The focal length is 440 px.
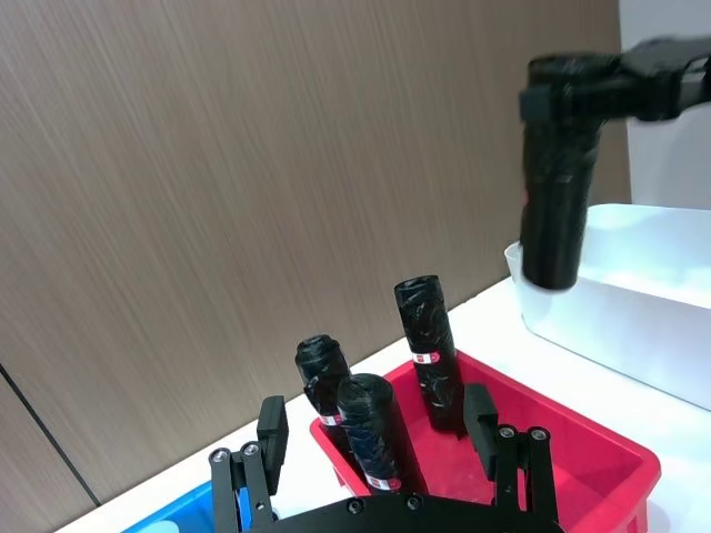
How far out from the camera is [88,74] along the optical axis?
43.2cm

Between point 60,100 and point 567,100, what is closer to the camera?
point 567,100

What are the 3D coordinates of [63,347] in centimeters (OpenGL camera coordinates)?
(-31.2, -9.2, -46.1)

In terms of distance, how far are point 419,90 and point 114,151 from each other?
386 mm

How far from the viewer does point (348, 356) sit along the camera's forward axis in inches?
24.66

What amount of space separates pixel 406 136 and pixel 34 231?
447mm

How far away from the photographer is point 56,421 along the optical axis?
468mm

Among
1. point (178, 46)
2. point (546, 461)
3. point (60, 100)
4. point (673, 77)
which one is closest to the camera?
point (546, 461)

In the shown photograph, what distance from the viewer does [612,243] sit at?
0.610m

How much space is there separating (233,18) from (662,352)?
1.827 feet

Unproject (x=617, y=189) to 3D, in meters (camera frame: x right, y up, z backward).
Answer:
(0.495, 0.135, -0.827)

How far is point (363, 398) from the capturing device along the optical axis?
0.942 feet

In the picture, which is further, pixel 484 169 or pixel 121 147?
pixel 484 169

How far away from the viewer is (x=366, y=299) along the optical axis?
621 mm

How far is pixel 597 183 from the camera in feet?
2.616

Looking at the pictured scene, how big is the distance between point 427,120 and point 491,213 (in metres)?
0.188

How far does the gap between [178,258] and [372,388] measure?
0.309 metres

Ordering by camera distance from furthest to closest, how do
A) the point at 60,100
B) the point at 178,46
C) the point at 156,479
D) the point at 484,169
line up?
the point at 484,169 → the point at 156,479 → the point at 178,46 → the point at 60,100

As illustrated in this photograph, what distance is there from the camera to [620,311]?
424 mm

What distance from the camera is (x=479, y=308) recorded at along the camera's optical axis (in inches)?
26.73

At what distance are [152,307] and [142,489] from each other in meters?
0.219

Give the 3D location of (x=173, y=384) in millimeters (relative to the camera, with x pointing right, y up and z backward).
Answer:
(-219, -149, -519)

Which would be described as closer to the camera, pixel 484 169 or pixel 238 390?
pixel 238 390
